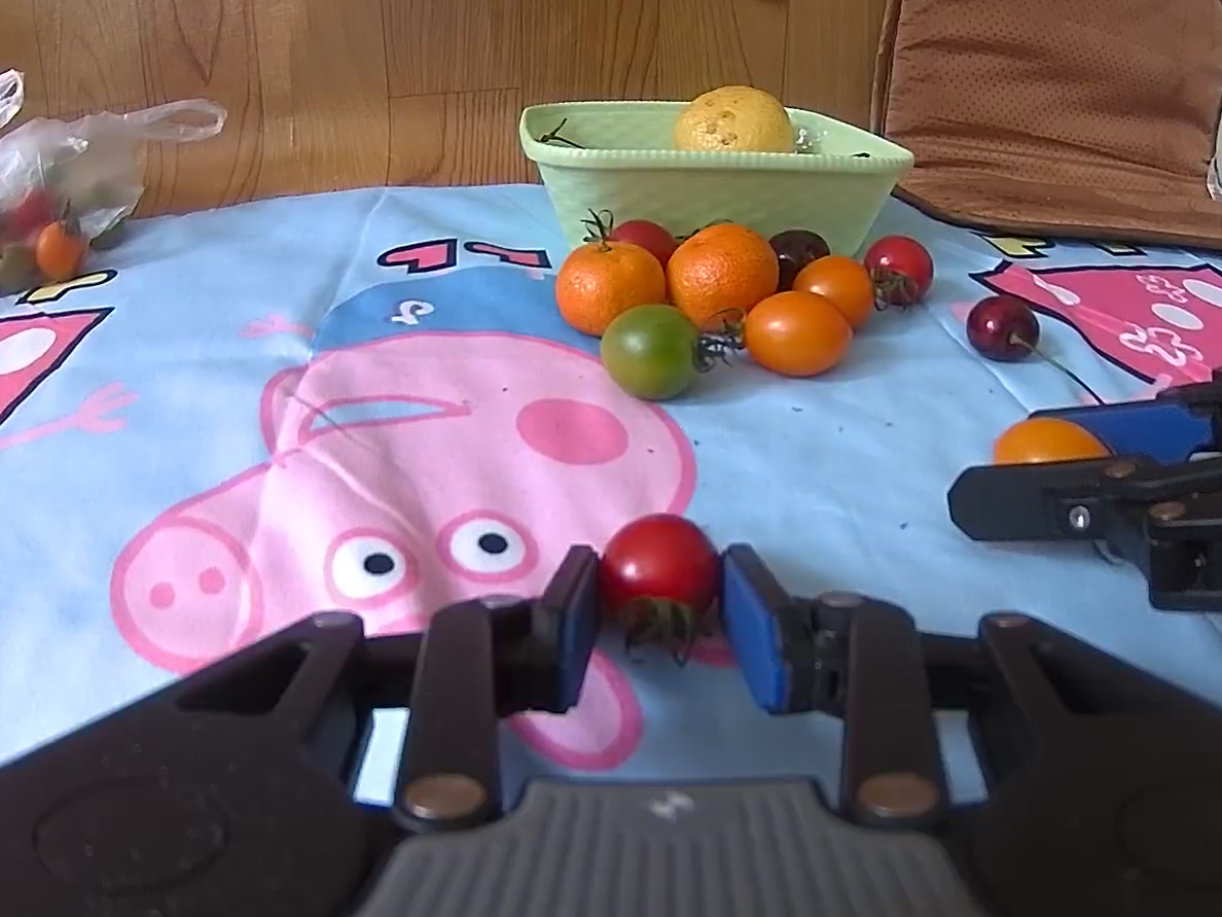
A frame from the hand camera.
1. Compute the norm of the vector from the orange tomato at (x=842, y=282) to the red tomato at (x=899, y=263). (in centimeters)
~4.1 centimetres
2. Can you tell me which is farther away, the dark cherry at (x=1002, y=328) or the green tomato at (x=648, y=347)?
The dark cherry
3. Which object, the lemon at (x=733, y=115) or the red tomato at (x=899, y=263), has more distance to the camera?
The lemon
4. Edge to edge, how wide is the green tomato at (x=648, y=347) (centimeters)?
~2.8 centimetres
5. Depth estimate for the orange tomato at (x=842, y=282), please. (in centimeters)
~26.9 centimetres
